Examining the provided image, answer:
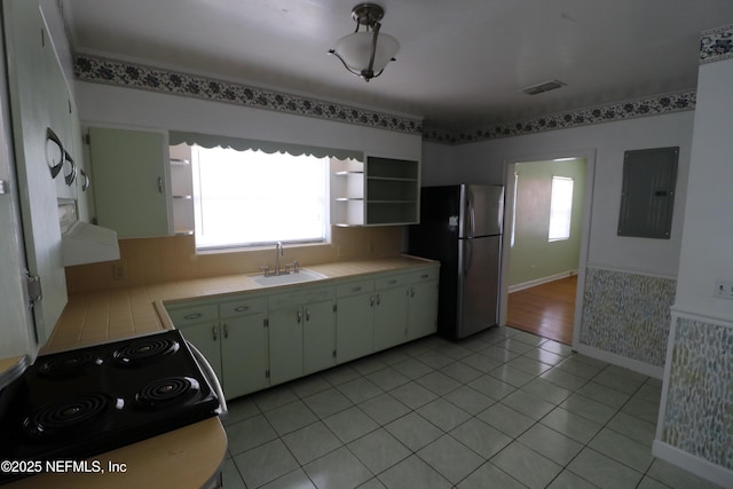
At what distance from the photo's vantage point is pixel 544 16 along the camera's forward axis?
1.76 m

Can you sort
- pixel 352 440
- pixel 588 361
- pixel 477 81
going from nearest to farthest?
pixel 352 440, pixel 477 81, pixel 588 361

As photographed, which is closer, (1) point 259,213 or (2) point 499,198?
(1) point 259,213

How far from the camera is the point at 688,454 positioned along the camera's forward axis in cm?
204

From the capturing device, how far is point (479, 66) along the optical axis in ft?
8.07

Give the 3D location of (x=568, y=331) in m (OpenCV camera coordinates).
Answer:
(2.48, 1.07, 4.17)

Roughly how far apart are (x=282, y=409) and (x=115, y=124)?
2.33 metres

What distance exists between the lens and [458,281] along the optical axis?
372 cm

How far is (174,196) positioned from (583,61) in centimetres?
307

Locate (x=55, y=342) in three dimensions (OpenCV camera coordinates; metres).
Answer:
(-1.41, 0.45, 1.53)

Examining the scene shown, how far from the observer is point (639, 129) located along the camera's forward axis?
3.08 meters

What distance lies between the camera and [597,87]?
2881 mm

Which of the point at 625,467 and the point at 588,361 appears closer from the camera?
the point at 625,467

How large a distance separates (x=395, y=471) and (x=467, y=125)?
3.87 metres

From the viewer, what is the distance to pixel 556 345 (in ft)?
12.4

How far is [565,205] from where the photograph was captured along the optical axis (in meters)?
6.63

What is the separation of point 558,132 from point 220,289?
3.69 meters

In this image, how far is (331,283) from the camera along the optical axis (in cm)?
298

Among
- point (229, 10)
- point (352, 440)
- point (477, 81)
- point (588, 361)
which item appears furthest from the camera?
point (588, 361)

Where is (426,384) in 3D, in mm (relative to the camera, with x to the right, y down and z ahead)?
(525, 1221, 2963)

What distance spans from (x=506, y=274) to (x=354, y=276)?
2.20 m

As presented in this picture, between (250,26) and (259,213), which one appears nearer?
(250,26)

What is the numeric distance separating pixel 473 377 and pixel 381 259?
62.6 inches
